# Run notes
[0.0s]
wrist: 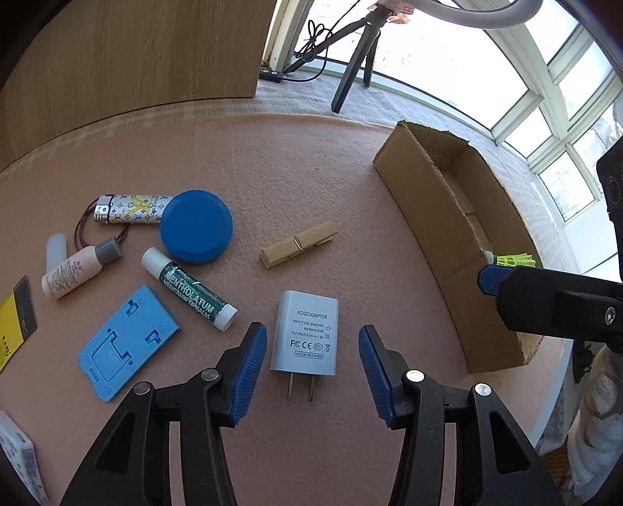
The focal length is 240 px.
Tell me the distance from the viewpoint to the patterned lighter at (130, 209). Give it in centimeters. Its depth is about 13 centimetres.
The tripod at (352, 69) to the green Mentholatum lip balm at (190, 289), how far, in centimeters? Approximately 33 centimetres.
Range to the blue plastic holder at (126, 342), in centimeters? Roughly 10 centimetres.
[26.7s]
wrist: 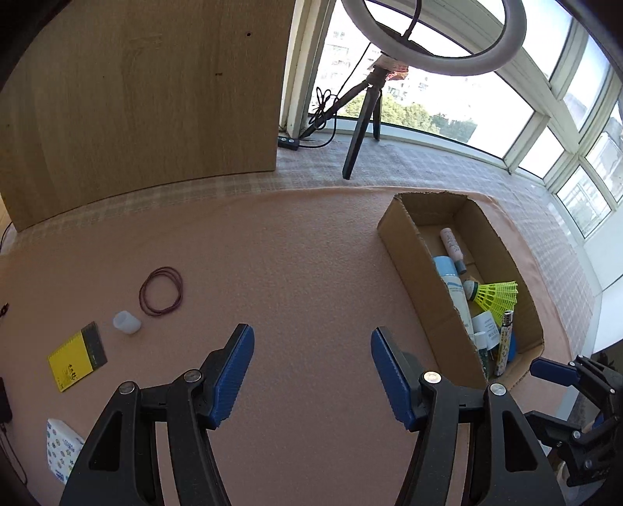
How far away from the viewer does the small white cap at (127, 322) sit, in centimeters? The camera is 17 centimetres from the small white cap at (127, 322).
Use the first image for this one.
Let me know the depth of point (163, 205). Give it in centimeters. It's about 14 centimetres away.
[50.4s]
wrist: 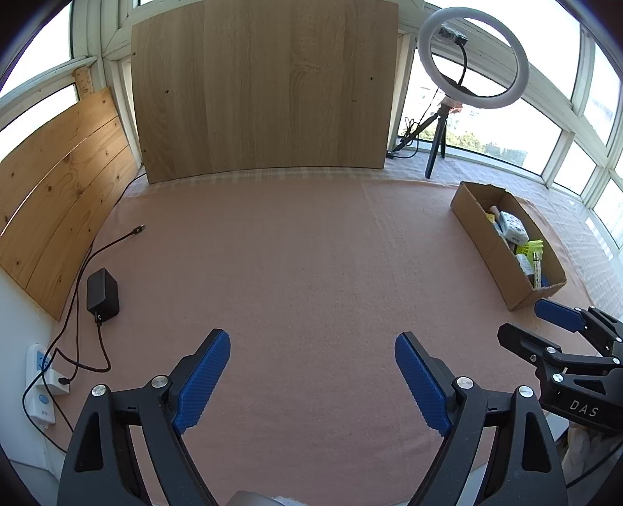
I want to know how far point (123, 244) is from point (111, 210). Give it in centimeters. Close to 16 centimetres.
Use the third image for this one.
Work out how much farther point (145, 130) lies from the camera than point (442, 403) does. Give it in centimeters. I'd say 30 centimetres.
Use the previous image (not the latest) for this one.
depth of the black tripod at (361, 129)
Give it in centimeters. Its depth is about 33 centimetres.
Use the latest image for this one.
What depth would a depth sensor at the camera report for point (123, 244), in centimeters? Roughly 33 centimetres from the viewpoint.
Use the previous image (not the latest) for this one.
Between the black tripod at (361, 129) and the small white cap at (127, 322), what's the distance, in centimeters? It's about 40 centimetres.
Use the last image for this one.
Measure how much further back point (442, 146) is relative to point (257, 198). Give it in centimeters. Depth difference is 14 centimetres.
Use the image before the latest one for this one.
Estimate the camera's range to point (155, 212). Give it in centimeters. Approximately 26 centimetres.
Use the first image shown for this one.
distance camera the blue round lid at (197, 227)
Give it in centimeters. 14 centimetres or so.
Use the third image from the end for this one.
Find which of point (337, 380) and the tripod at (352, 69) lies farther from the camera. the tripod at (352, 69)
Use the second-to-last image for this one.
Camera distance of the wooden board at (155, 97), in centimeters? Approximately 19 centimetres.
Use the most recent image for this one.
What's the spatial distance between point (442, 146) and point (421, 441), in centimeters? Close to 70 centimetres.
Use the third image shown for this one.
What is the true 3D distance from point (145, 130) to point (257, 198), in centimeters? About 32 centimetres apart.
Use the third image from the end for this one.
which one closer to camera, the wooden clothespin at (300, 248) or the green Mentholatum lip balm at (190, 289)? The green Mentholatum lip balm is in front.
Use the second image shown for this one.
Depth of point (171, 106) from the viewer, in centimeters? Estimated at 21 centimetres.
